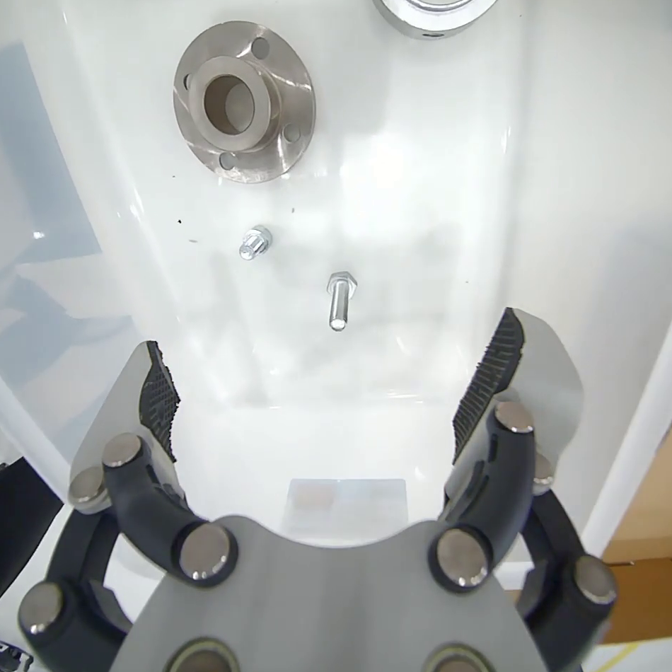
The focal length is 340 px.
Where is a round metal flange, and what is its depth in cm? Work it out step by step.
Location: (285, 102)
Opposite edges: (172, 102), (315, 102)
Size in the image = 315 − 172 = 143 px
Physical size ≈ 5.7 cm
Distance from the camera = focal length × physical size ÷ size in the image = 340 × 5.7 ÷ 143 = 13.6 cm
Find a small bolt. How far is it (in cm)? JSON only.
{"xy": [337, 303], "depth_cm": 16.7}
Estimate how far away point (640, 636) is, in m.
0.242
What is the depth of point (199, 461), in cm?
27.9
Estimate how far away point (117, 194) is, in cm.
16.1
